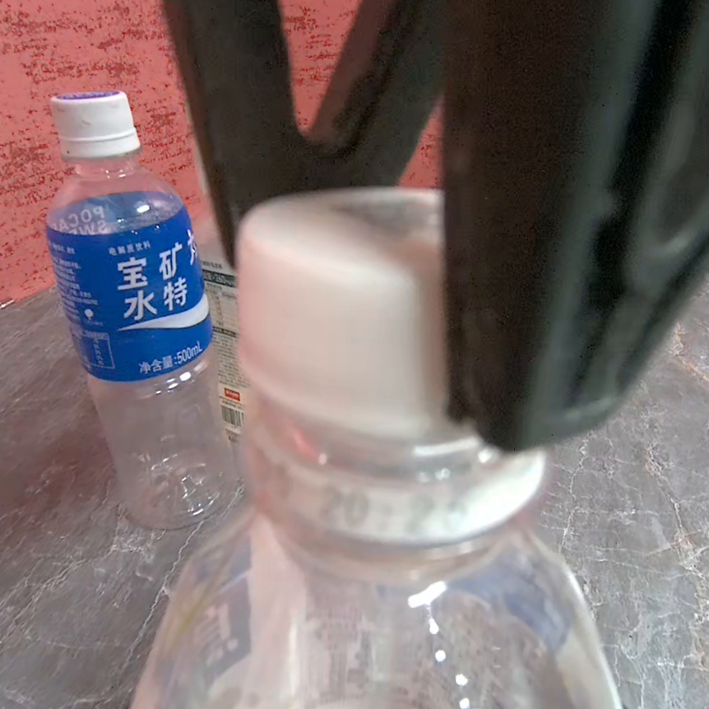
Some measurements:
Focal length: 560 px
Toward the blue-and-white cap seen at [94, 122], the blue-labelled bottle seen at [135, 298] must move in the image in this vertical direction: up.
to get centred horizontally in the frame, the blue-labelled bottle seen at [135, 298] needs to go right.
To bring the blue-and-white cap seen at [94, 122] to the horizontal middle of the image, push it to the right.
